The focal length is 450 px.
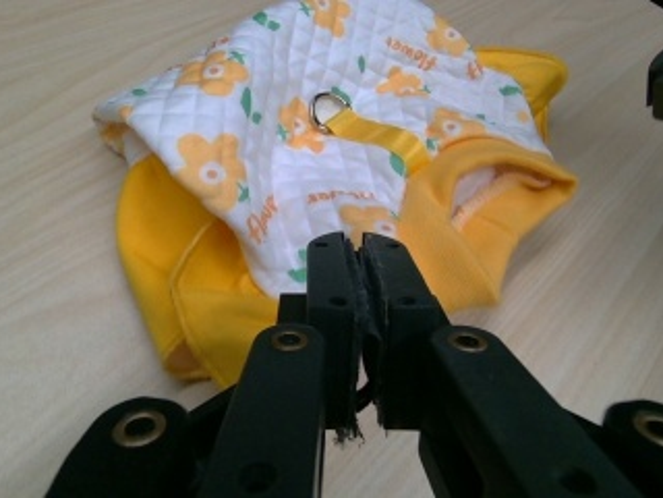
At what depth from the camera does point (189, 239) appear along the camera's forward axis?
16.7 cm

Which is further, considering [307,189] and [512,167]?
[512,167]

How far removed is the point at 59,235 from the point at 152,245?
0.041 meters

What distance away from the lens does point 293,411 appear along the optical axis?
0.186 feet

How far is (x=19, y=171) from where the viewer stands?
0.183m

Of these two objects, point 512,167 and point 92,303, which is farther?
point 512,167

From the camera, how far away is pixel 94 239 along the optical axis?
0.576ft

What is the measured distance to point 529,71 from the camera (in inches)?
10.07

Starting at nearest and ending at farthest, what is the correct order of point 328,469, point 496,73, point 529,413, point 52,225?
point 529,413, point 328,469, point 52,225, point 496,73

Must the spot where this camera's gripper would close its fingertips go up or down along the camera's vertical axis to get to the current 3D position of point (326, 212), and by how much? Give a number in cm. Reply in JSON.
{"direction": "up", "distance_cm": 2.2}

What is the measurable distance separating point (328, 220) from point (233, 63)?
75 millimetres

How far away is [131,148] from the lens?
0.182 metres

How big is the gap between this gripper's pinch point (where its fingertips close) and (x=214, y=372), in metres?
0.059

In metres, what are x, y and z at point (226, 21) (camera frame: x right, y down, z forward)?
(-0.064, -0.139, 0.271)

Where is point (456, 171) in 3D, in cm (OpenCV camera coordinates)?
(5.4, -3.3, 19.5)

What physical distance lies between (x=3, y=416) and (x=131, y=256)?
0.064 metres

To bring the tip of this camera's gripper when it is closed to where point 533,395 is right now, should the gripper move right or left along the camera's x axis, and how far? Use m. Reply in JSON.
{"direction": "right", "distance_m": 0.021}

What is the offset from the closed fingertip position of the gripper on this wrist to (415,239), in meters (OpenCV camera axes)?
(0.026, -0.011, 0.054)

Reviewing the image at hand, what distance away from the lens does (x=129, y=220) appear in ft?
0.553

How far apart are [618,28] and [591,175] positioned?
210mm

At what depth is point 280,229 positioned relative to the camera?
0.556 feet

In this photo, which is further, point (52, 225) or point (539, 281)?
point (539, 281)

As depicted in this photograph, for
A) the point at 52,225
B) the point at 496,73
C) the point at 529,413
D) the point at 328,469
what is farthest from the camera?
the point at 496,73

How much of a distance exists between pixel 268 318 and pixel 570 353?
0.141 meters

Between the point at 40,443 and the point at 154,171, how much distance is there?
0.100 metres

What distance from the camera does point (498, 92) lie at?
247 millimetres

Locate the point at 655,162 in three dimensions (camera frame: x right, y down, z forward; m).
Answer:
(0.210, -0.056, 0.297)
